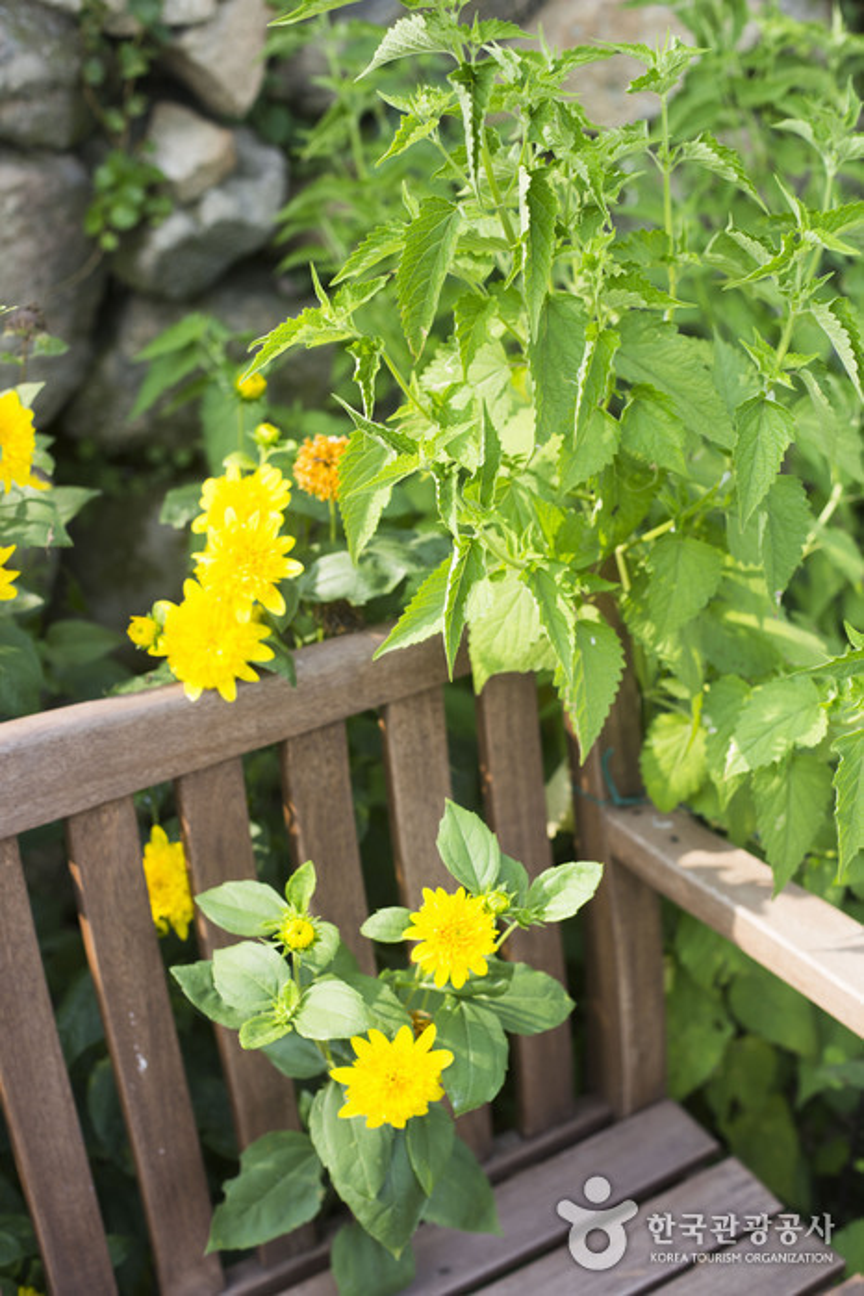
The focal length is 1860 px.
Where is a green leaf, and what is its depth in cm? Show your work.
Pixel: (536, 240)
Edges: (534, 338), (538, 169)
Span in the image = sqrt((538 - 534)**2 + (338 - 169)**2) = 169 px
True span ~ 10.2 cm
Depth = focal length * true span / span in the image = 1860 * 10.2 / 169 = 112.3 cm
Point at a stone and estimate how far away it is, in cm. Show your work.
Pixel: (210, 227)
Edges: (136, 288), (286, 162)
Span in the image = sqrt((286 - 136)**2 + (288 - 162)**2) = 196 px
True span ~ 20.0 cm
Depth = focal length * true span / span in the image = 1860 * 20.0 / 196 = 189.8 cm
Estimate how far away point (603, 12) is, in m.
2.036
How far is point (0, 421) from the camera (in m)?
1.244
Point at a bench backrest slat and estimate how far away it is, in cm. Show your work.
Pixel: (536, 853)
Edges: (503, 675), (547, 1128)
Span in the image = sqrt((547 - 503)**2 + (1128 - 675)**2) = 455 px
True span ~ 35.1 cm
Depth = focal length * true span / span in the image = 1860 * 35.1 / 455 = 143.5 cm
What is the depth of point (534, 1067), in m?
1.489
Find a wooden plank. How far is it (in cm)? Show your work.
Pixel: (214, 868)
Edges: (206, 772), (280, 1257)
Span in the image = sqrt((280 - 206)**2 + (1257 - 772)**2) = 491 px
True span ~ 34.8 cm
Depth = focal length * true span / span in the image = 1860 * 34.8 / 491 = 131.8 cm
